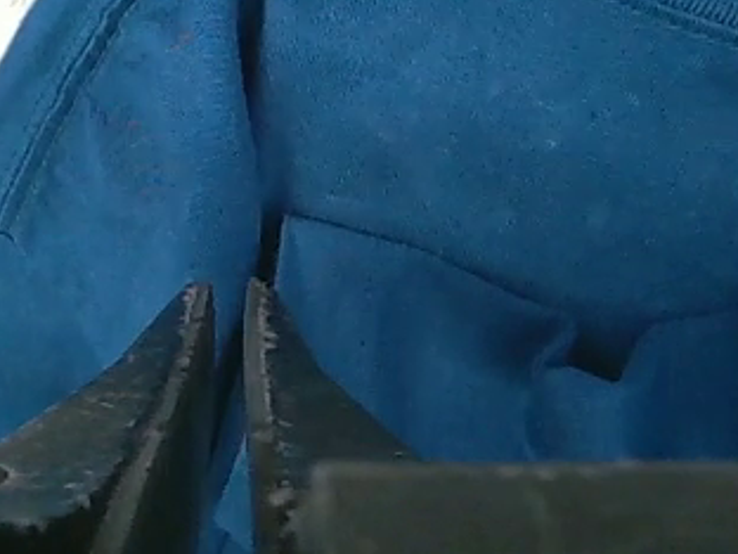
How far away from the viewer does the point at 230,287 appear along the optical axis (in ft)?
0.551

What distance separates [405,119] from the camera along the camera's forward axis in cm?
16.7

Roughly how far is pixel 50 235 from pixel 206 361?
0.096 meters

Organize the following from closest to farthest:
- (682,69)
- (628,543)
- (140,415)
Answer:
(628,543)
(140,415)
(682,69)

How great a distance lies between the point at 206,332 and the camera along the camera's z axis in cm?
12.3

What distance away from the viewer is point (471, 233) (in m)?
0.173

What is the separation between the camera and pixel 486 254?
174mm

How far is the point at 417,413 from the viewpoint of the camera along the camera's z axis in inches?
7.03

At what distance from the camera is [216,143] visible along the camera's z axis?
15.9 centimetres

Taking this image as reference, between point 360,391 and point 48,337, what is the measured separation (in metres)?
0.074

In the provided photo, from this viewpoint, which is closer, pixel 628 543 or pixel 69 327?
pixel 628 543

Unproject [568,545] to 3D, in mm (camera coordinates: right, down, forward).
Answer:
(7, 9, 34)

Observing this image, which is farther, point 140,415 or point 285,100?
point 285,100

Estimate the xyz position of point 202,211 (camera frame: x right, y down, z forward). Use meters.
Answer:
(-0.030, -0.011, 0.162)

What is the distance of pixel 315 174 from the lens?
17.4cm

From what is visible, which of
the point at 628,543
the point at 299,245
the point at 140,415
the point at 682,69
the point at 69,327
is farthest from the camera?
the point at 69,327

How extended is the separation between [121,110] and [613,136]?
0.088 m

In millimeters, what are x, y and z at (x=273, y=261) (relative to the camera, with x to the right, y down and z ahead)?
(-19, -3, 178)

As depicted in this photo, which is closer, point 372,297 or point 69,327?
point 372,297

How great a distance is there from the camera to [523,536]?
3.4 centimetres

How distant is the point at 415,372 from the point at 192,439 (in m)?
0.090
